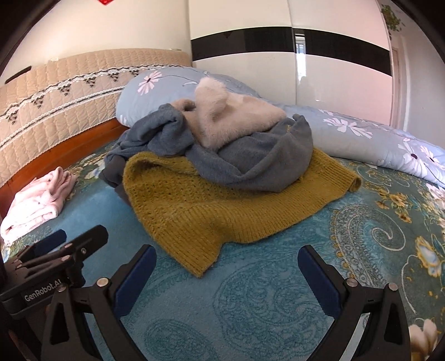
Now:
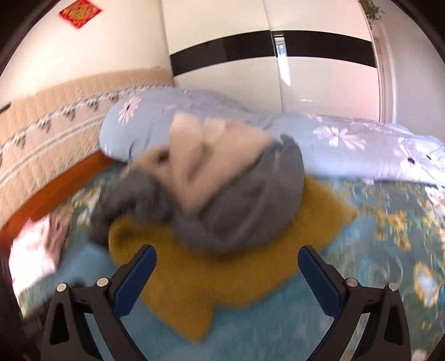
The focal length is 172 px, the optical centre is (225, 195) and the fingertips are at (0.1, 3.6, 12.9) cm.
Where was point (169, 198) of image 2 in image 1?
[195, 132]
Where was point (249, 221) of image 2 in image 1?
[262, 164]
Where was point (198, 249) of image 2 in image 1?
[213, 178]
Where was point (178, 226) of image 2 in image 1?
[198, 155]
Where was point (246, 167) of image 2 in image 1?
[261, 129]
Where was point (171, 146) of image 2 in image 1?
[197, 97]
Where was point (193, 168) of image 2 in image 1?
[217, 114]
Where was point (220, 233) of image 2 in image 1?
[236, 168]
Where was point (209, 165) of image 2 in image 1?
[230, 116]
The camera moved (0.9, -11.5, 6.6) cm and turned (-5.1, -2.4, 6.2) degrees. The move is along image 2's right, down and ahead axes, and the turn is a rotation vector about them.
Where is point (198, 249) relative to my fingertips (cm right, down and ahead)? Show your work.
Match in image 1: (213, 178)
Lens distortion: small
Corrected for the turn = (213, 178) rotated by (5.1, 2.4, -6.2) degrees = (217, 163)
Disparity in y = 163 - 249 = -86 px
Pixels from centre = 163 - 195 = -32 px
Depth = (focal length · move down - pixels from centre · move ahead) / disparity = (172 · (-11.5) - (-32) · 6.6) / (-86) = (-1978 - (-211.2)) / (-86) = -1766.8 / (-86) = 20.5 cm
Right of the camera ≈ -3.4 cm
Down from the camera ≈ 6.7 cm
Offset = (right, down, depth) - fingertips = (-3.4, 6.7, 20.5) - (0.1, 3.6, 12.9) = (-3.5, 3.1, 7.6) cm
If I closed now, would that point be between the fingertips? no
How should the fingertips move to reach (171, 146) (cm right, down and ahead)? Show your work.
Match in image 1: (197, 97)
Lens distortion: too large to triangulate
Depth by eye ≈ 25.4 cm
Right of the camera ≈ -8.6 cm
Down from the camera ≈ -7.8 cm
Offset = (right, down, depth) - fingertips = (-8.6, -7.8, 25.4) - (0.1, 3.6, 12.9) = (-8.7, -11.4, 12.5) cm
If I closed now, would that point be between the fingertips? no
